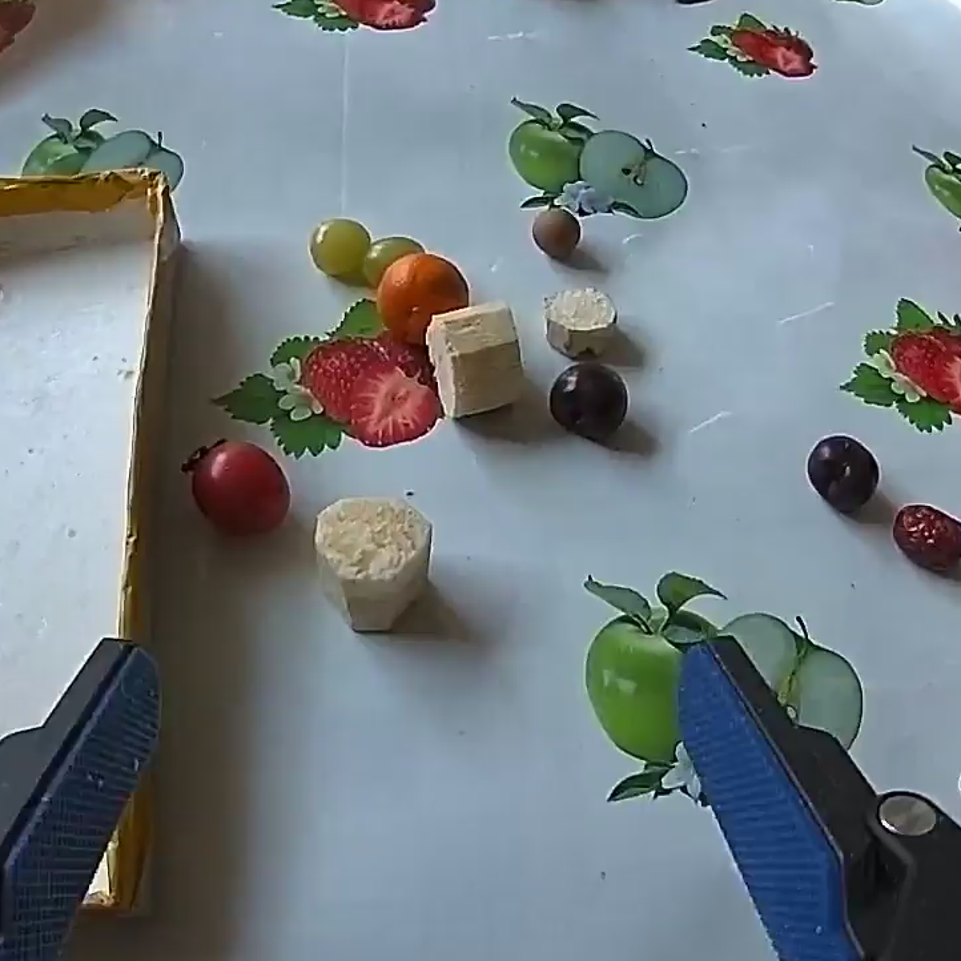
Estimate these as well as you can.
**Would the banana chunk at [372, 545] be too wide to fit between fingers spread 2 cm apart?
[1] Yes
[2] No**
1

**The red tomato at [238, 485] needs to end up where the banana chunk at [372, 545] is; how far left/right, up/down and forward/back should it go by the camera's axes?
[1] left by 4.4 cm; down by 1.6 cm; back by 2.3 cm
[2] right by 4.4 cm; down by 1.6 cm; back by 2.3 cm**
2

**Does the red tomato at [238, 485] have a width smaller than 1.3 cm?
[1] Yes
[2] No**
2

